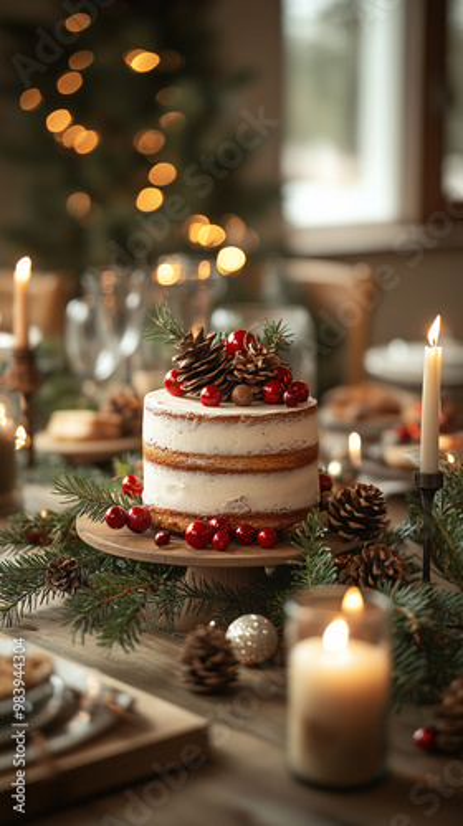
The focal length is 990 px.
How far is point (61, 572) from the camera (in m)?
1.046
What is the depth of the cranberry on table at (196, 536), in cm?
96.9
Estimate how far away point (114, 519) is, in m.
1.022
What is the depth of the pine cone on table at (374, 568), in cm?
96.3
